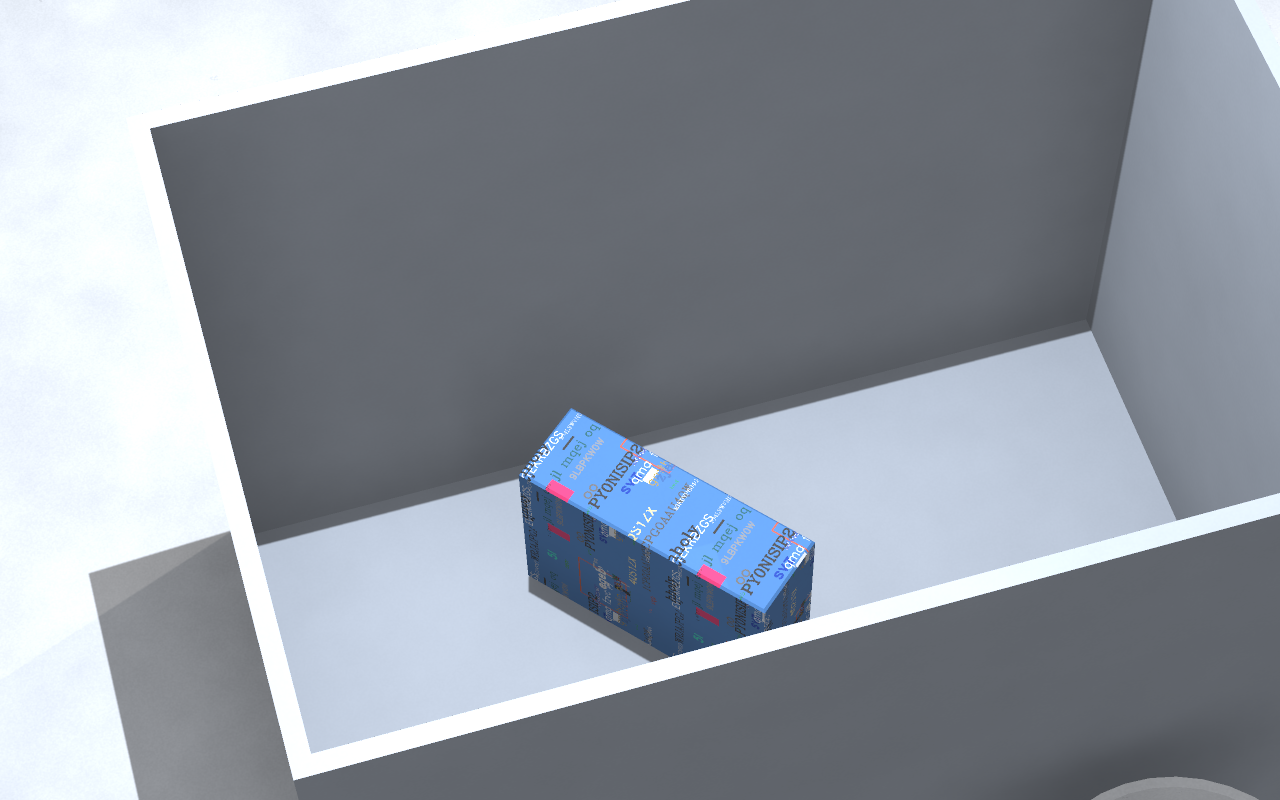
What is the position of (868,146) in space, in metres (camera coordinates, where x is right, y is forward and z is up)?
(0.068, 0.884, 0.076)

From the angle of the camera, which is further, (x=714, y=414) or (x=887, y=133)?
(x=714, y=414)

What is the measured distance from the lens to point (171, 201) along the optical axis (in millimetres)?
810

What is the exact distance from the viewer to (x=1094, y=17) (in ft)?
2.831

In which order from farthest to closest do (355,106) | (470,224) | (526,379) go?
(526,379)
(470,224)
(355,106)

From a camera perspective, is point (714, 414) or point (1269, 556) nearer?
point (1269, 556)

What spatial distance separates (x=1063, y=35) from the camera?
2.841 ft

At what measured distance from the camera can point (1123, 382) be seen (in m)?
0.982

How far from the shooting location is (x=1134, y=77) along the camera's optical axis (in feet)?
2.934

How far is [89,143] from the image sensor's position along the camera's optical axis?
3.463 feet

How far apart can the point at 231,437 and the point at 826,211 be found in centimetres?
19.6

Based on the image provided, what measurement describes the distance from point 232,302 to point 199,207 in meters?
0.048

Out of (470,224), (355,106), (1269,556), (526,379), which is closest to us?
(1269,556)

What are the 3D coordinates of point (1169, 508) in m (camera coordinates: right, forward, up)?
(0.173, 0.966, -0.035)

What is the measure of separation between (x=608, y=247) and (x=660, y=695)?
22.2 centimetres

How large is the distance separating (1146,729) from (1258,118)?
0.168 m

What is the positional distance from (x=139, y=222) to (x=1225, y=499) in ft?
1.272

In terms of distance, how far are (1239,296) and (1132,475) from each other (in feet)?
0.432

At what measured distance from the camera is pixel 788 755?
2.459 ft

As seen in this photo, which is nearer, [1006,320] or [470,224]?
[470,224]

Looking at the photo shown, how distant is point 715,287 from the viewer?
924 mm

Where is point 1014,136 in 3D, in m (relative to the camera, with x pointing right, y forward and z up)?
(0.114, 0.902, 0.080)

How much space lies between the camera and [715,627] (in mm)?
903
